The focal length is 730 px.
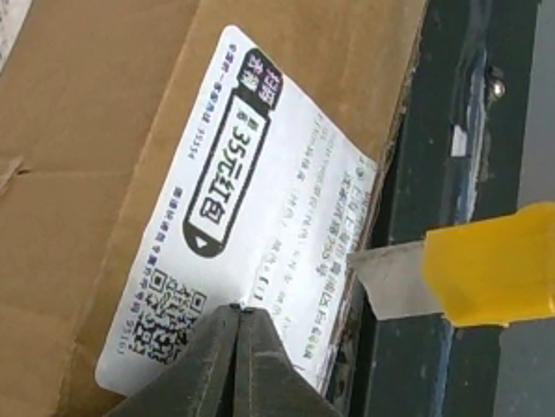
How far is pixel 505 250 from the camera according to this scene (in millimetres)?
153

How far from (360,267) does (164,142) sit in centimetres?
6.3

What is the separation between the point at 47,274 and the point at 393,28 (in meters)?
0.111

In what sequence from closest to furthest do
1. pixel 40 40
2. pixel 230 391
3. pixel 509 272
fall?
pixel 230 391 → pixel 509 272 → pixel 40 40

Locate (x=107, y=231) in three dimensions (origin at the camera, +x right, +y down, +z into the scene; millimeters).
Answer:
(-30, 4, 129)

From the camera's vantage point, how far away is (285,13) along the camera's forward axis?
0.160 meters

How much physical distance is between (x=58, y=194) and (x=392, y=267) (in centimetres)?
7.6

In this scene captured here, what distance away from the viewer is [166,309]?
5.39 inches

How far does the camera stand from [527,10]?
1.408ft

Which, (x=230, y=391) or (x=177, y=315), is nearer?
(x=230, y=391)

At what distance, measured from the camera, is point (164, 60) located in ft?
0.461

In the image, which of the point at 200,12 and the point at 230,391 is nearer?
the point at 230,391

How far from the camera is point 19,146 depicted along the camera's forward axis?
163 mm

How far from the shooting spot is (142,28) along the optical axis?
0.494 feet

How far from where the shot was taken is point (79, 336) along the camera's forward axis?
0.123m

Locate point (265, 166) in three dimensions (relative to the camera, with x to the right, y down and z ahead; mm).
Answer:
(-3, -9, 157)

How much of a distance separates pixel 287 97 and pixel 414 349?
0.714ft

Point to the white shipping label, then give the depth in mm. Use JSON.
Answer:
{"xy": [263, 215], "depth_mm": 157}
